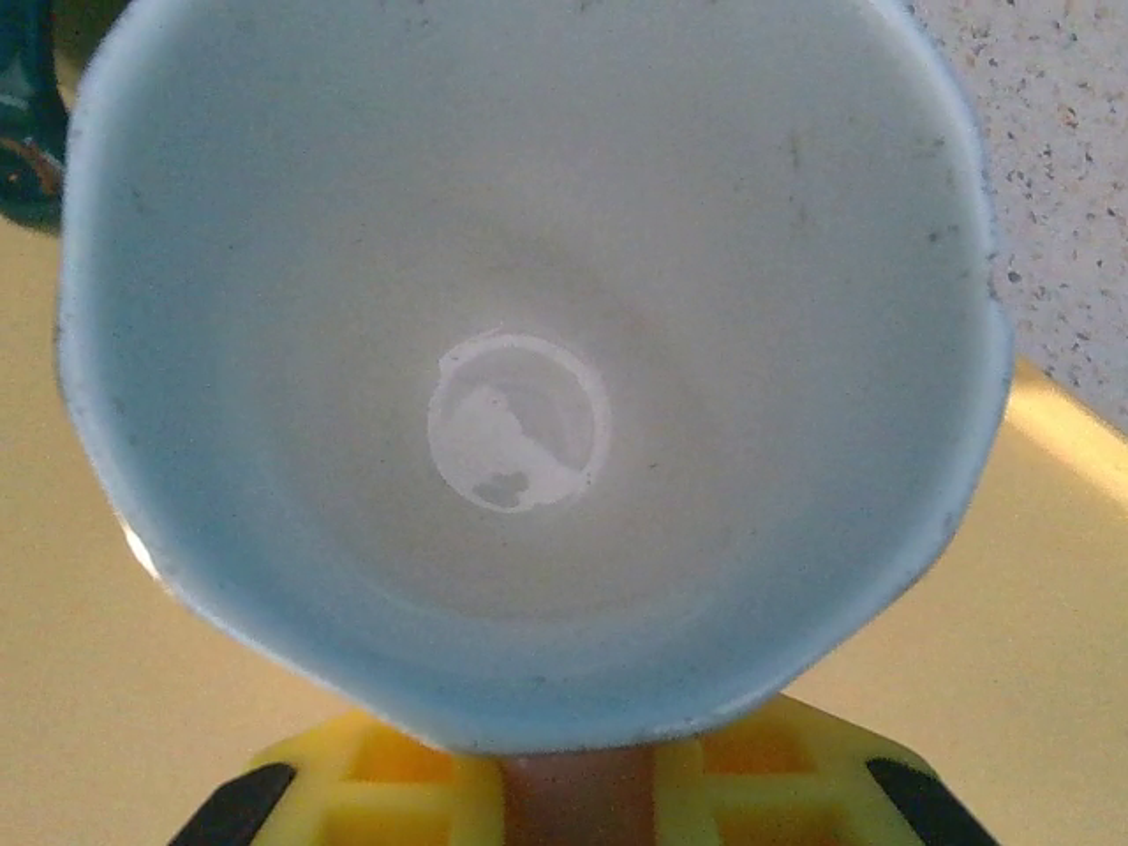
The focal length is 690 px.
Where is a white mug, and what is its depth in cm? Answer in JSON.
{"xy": [349, 374], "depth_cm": 9.7}
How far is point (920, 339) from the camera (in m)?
0.07
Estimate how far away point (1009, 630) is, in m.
0.17
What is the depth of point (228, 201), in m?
0.07
